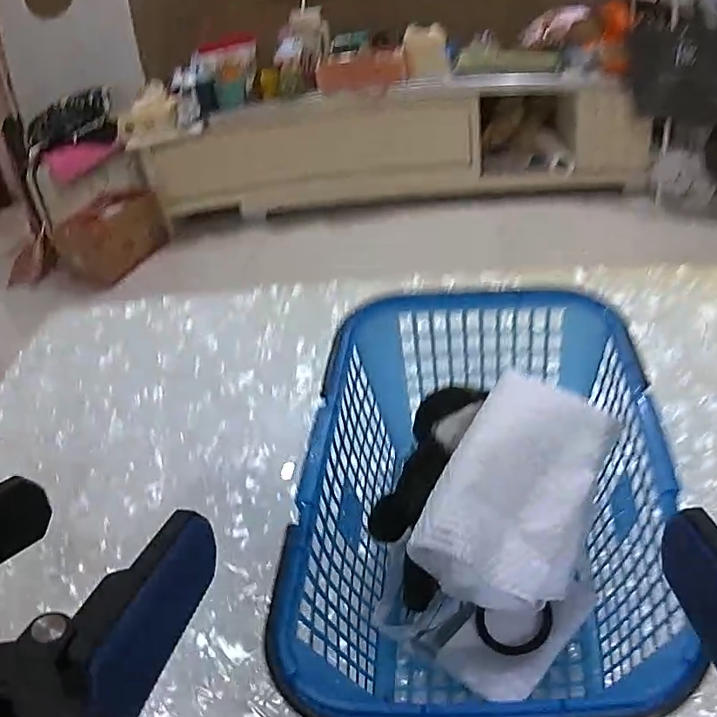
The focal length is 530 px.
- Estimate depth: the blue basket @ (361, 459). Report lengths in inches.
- Roughly 13 in
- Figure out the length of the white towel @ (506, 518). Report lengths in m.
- Roughly 0.13 m
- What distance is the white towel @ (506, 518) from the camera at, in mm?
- Roughly 272 mm
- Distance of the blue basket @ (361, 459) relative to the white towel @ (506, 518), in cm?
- Roughly 10 cm
